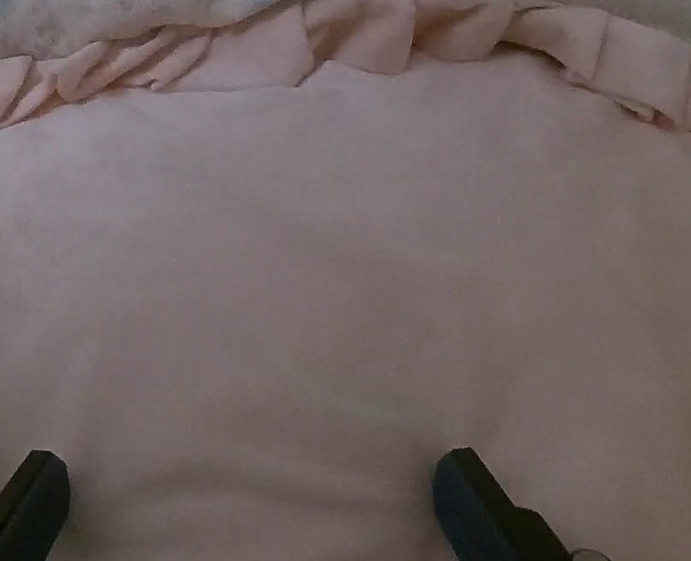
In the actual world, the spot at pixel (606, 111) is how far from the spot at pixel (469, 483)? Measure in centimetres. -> around 17.9 centimeters
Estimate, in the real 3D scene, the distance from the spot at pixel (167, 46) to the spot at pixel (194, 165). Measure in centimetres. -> around 8.7 centimeters
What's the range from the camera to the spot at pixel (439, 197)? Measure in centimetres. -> around 15.6 centimeters
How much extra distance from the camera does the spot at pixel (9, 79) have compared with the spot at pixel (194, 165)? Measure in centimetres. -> around 2.7 centimeters
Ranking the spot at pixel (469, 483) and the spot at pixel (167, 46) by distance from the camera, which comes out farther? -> the spot at pixel (167, 46)
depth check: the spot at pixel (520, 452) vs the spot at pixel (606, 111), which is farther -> the spot at pixel (606, 111)
